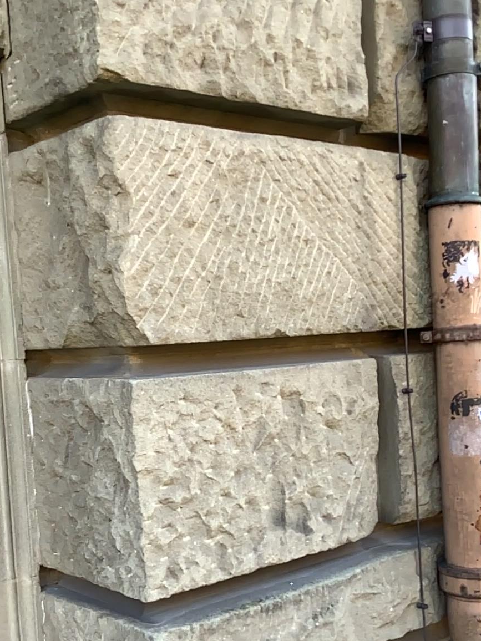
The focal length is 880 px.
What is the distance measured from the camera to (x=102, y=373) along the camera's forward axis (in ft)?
6.03

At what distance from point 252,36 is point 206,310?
0.61 meters

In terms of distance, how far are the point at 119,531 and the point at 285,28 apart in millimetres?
1158

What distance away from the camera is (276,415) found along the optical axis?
1.95 m

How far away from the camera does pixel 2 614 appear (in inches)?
79.1

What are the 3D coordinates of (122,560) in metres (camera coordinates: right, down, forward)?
(-0.24, 0.49, 1.77)

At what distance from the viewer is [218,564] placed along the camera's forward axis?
71.8 inches

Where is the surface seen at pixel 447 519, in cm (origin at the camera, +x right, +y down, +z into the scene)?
(53, 51, 221)

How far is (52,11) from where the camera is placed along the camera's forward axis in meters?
1.90

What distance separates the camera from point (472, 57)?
89.7 inches

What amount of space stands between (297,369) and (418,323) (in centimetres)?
46

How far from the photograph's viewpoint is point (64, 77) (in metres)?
1.87

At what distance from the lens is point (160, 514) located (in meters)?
1.74

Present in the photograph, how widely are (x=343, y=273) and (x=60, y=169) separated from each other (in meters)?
0.68

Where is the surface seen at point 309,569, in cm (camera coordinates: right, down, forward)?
(16, 59, 204)

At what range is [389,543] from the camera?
2.17 m

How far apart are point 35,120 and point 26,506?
2.84 ft
